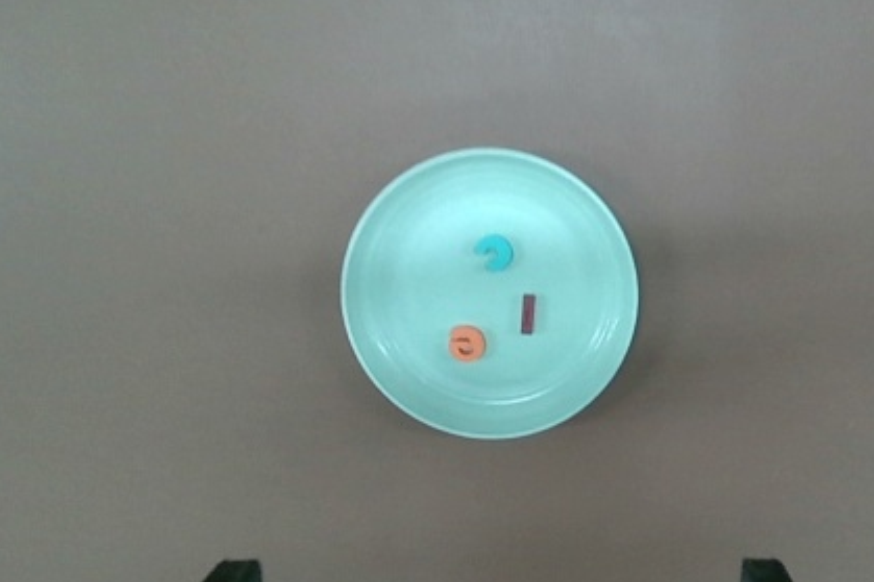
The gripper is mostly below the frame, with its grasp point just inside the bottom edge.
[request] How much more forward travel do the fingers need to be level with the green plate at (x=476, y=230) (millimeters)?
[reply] 393 mm
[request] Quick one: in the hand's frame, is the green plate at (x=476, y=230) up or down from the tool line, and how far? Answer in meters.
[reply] up: 0.056 m
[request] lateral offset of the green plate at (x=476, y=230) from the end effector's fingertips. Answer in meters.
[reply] left: 0.044 m
